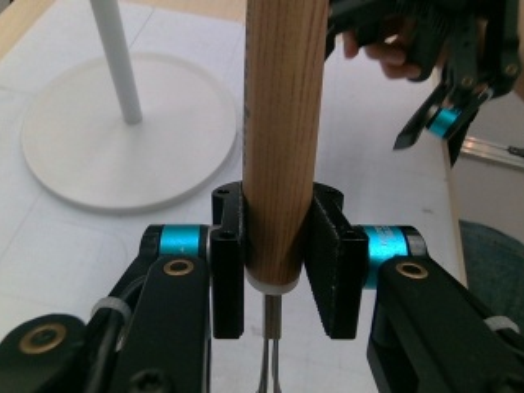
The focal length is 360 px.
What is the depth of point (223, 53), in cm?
43.5
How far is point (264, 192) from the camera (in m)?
0.091
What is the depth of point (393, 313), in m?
0.065
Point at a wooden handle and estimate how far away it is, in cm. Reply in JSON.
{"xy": [285, 22], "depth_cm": 7.7}
